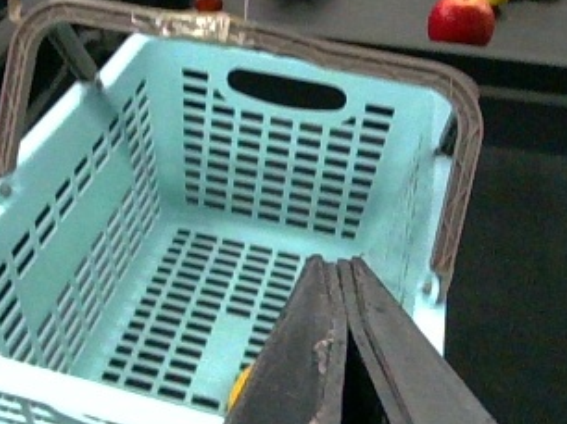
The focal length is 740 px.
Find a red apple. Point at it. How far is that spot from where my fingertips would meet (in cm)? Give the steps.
Where the fingertips would meet: at (332, 275), depth: about 10.2 cm
Red apple: at (462, 19), depth: about 107.3 cm
Forward = object depth - fingertip depth = 107.3 - 10.2 = 97.1 cm
Right of the fingertips: about 28.8 cm
Down from the fingertips: about -19.6 cm
Straight-line distance = sqrt(forward^2 + right^2 + down^2) = sqrt(97.1^2 + 28.8^2 + (-19.6)^2) = 103.2 cm
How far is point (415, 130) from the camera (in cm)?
62.8
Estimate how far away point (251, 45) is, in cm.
42.0
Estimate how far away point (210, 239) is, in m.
0.72
